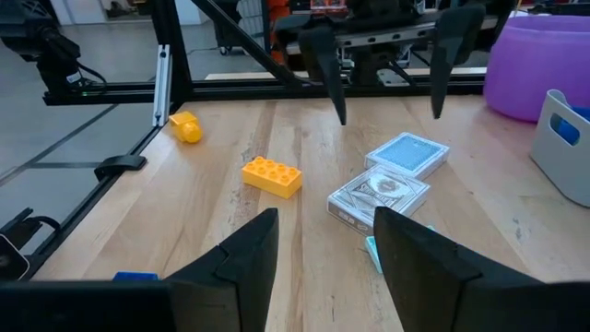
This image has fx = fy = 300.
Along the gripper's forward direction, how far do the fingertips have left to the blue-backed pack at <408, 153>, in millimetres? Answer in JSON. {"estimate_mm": 252}
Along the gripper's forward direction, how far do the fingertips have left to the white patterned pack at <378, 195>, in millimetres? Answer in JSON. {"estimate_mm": 174}
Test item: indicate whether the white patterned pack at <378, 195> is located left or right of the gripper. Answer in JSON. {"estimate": "right"}
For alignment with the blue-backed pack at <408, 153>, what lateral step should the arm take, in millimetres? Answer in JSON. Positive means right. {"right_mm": 125}
